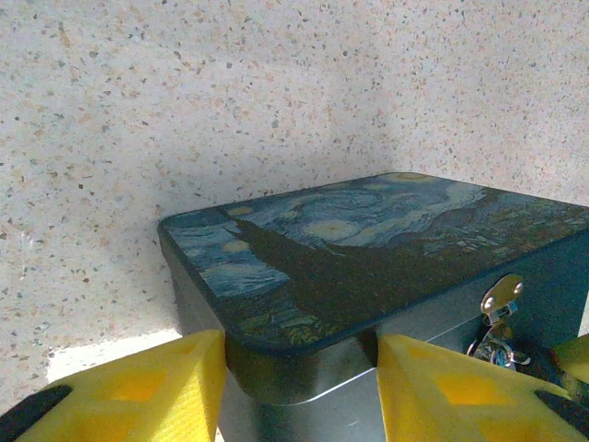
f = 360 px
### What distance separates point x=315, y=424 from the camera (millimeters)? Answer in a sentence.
From the viewpoint of this photo, point x=315, y=424 is 95 mm away.

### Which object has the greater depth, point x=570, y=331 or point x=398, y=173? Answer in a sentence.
Comparing point x=398, y=173 and point x=570, y=331, the more distant object is point x=398, y=173.

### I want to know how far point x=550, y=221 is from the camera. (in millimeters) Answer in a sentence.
From the look of it, point x=550, y=221 is 145 mm from the camera.

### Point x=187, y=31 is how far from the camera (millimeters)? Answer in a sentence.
The z-distance from the camera to point x=187, y=31 is 169 mm.

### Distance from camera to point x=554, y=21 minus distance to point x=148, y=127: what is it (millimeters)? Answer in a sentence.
Depth-wise, point x=554, y=21 exceeds point x=148, y=127 by 139 mm.

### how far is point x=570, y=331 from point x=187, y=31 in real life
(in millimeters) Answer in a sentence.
Point x=570, y=331 lies at a distance from point x=187, y=31 of about 222 mm.

